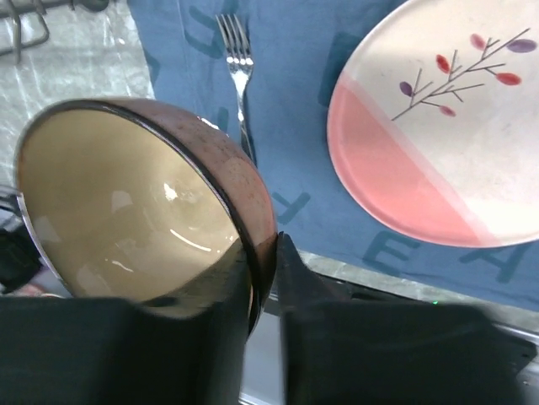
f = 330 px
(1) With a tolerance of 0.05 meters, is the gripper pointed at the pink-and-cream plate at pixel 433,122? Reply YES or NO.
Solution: NO
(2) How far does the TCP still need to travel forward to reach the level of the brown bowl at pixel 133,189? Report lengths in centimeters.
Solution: 3 centimeters
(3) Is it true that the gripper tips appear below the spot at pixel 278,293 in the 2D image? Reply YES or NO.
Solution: NO
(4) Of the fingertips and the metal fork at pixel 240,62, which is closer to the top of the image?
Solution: the metal fork at pixel 240,62
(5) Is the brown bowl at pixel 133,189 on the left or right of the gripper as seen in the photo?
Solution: left
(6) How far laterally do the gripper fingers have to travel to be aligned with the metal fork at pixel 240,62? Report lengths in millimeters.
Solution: 26 millimeters left
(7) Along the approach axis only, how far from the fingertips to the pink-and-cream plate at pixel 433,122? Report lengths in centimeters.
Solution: 12 centimeters
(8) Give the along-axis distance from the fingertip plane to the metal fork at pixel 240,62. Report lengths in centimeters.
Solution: 18 centimeters
